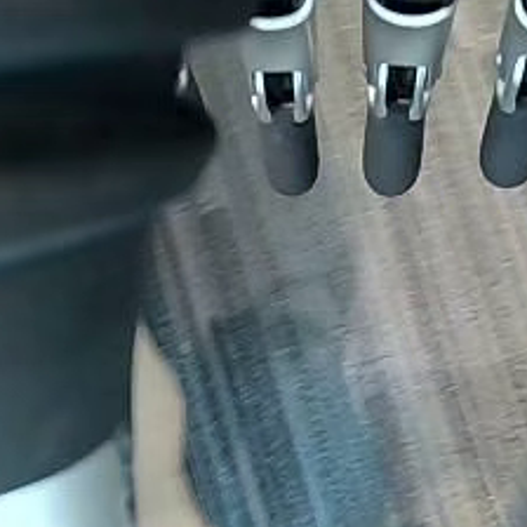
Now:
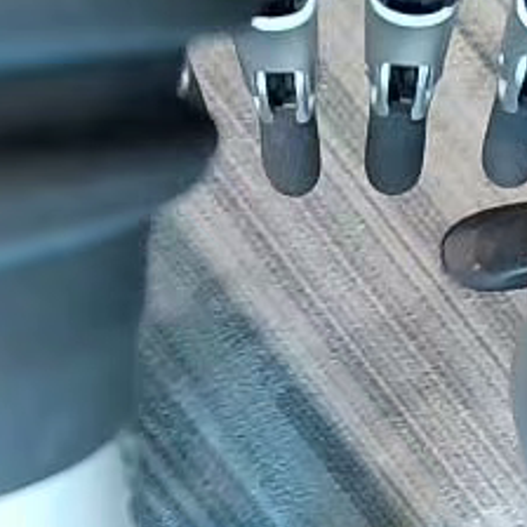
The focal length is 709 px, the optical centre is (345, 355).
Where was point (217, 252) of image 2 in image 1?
[356, 247]
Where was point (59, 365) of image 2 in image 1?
on the gripper
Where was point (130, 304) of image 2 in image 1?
on the gripper
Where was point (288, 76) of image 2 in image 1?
on the gripper
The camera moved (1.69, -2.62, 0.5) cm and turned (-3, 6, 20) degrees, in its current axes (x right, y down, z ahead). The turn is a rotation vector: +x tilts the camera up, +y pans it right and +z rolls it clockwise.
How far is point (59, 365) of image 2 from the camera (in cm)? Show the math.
In image 1: it moves with the camera, so can't triangulate
Depth ≈ 7.0 cm
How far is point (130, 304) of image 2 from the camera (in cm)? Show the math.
In image 1: it moves with the camera, so can't triangulate
Depth ≈ 8.4 cm
